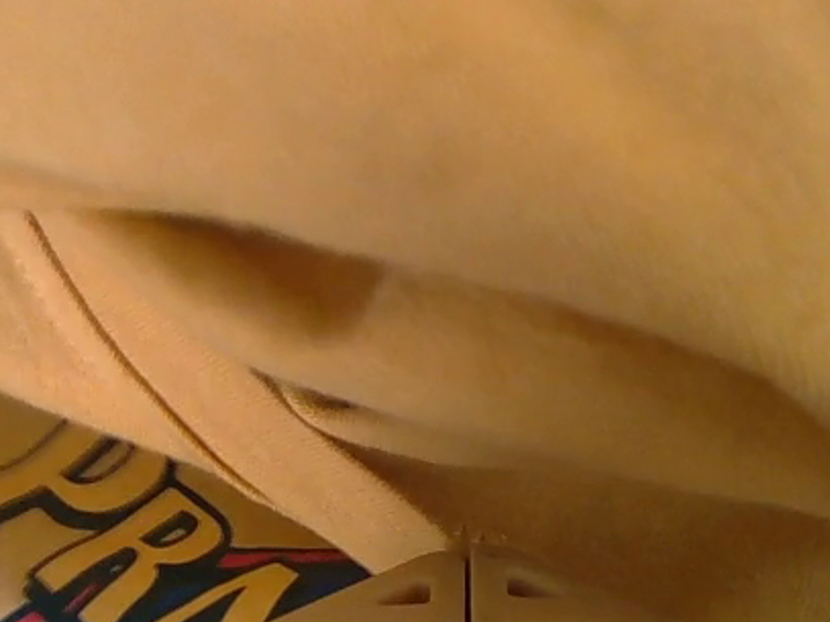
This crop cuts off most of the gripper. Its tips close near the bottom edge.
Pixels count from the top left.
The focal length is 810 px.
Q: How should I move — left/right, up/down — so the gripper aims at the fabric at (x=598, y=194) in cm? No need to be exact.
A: right 1; up 5
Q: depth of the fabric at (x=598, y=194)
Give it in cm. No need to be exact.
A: 7
